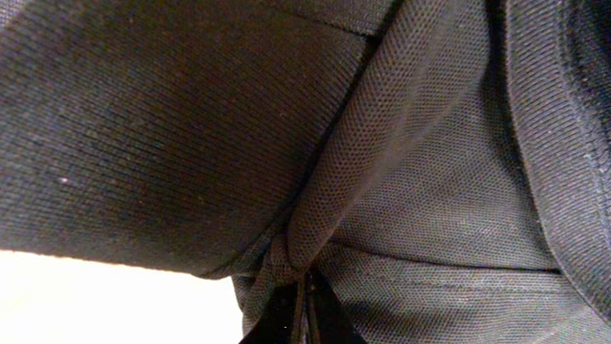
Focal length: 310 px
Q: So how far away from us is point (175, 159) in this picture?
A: Around 2.5 in
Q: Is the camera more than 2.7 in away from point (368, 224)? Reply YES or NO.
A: YES
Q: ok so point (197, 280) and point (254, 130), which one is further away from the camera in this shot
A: Point (197, 280)
